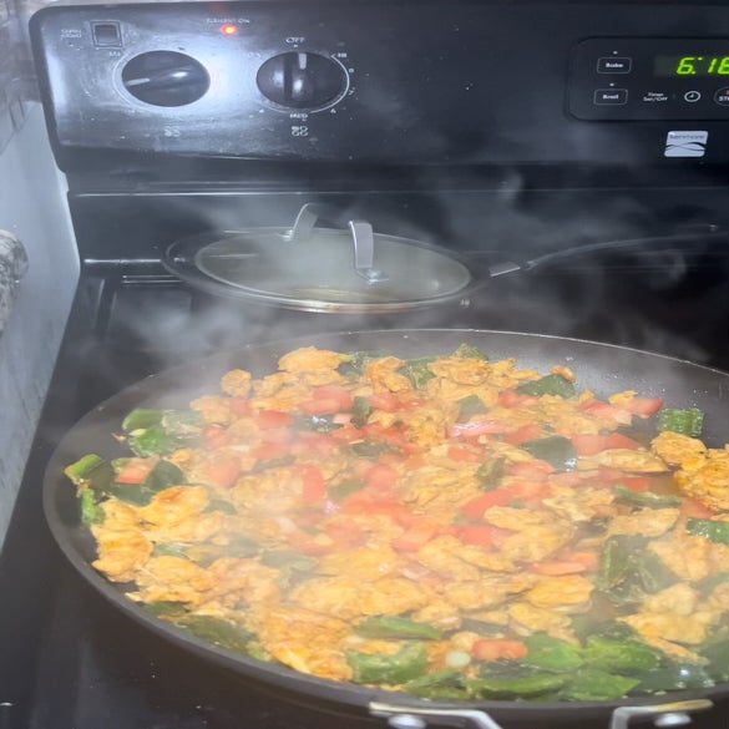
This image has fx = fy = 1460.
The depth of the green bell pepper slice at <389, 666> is 60.8 centimeters.
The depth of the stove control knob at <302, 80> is 84.4 centimeters.
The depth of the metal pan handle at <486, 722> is 54.2 centimeters.
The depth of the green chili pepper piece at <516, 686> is 59.4 centimeters.
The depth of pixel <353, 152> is 87.6 centimeters.
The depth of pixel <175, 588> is 65.4 centimeters.
